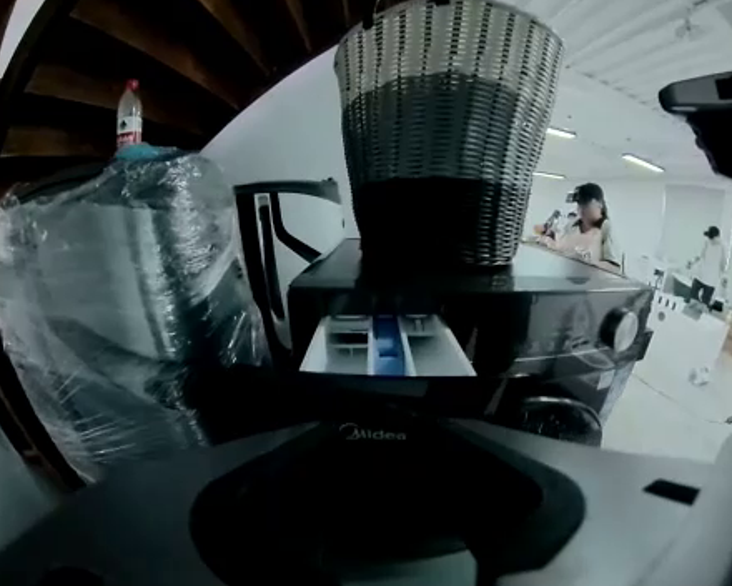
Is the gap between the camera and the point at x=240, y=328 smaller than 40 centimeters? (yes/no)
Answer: no
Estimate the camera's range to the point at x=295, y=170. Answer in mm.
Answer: The point at x=295, y=170 sits about 1584 millimeters away.
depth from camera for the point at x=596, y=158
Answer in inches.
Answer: I'd say 124.4 inches.
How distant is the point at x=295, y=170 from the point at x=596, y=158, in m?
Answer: Close to 5.144 meters.
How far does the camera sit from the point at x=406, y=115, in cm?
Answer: The depth is 31.8 centimeters.
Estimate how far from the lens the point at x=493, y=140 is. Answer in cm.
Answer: Estimated at 31.0 centimeters.
